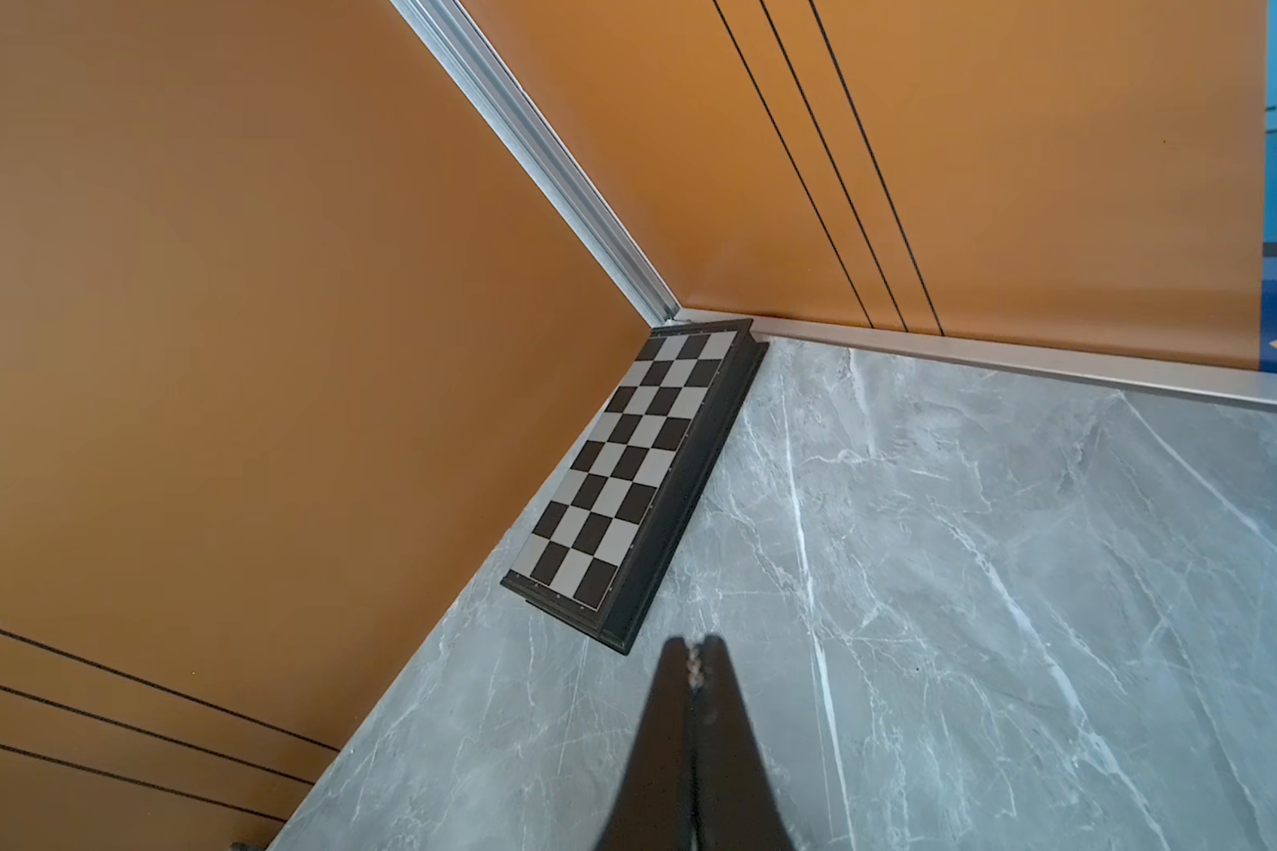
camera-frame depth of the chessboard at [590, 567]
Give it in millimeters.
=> 474 millimeters.
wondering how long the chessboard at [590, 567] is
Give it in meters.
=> 0.312 meters.
